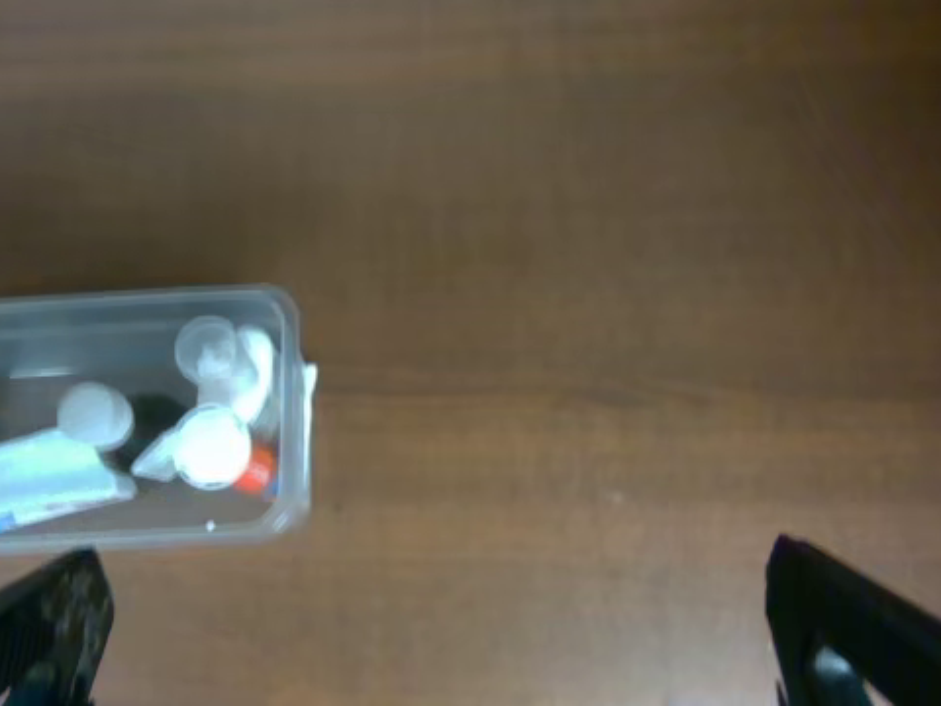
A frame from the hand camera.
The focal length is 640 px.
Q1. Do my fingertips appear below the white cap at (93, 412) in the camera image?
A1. yes

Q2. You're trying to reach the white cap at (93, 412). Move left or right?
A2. left

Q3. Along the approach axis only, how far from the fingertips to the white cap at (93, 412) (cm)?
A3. 19.7 cm

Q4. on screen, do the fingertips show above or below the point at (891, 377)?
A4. below

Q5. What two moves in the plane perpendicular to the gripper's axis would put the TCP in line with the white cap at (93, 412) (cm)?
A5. left: 15.8 cm, down: 8.5 cm

